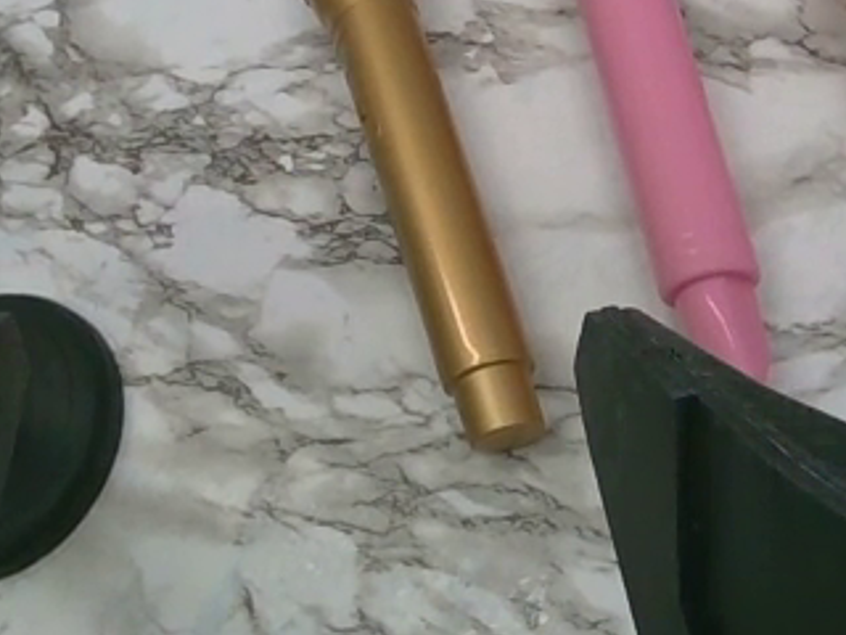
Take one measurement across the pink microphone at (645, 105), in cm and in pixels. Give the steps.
Real size: about 3.1 cm
Endpoints: (611, 117), (701, 87)
Size in the image = sqrt((701 - 611)^2 + (117 - 87)^2) = 95 px
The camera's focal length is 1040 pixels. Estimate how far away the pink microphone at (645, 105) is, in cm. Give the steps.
Depth = focal length * real size / size in the image = 1040 * 3.1 / 95 = 33.9 cm
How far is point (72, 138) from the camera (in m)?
0.459
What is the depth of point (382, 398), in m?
0.358
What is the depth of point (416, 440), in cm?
34.7
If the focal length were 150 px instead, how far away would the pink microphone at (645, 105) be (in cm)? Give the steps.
Depth = focal length * real size / size in the image = 150 * 3.1 / 95 = 4.9 cm
